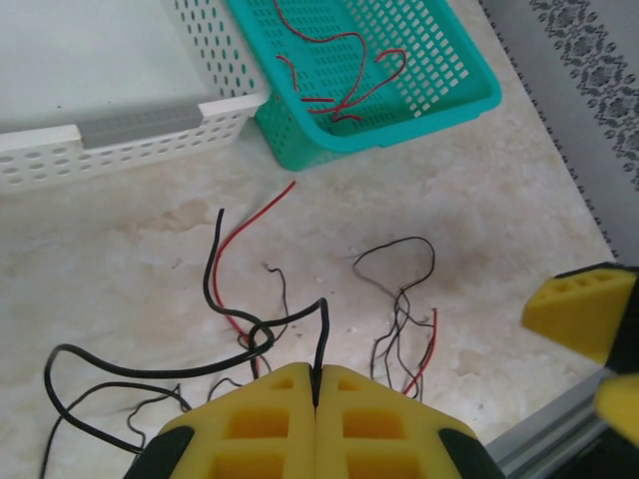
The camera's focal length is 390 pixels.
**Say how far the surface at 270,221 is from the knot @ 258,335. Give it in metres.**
0.105 metres

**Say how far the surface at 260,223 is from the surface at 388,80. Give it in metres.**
0.234 metres

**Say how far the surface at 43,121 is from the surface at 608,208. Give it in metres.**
0.774 metres

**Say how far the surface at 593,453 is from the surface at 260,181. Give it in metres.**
0.454 metres

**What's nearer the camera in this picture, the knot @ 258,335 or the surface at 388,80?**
the knot @ 258,335

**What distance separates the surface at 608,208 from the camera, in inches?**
25.1 inches

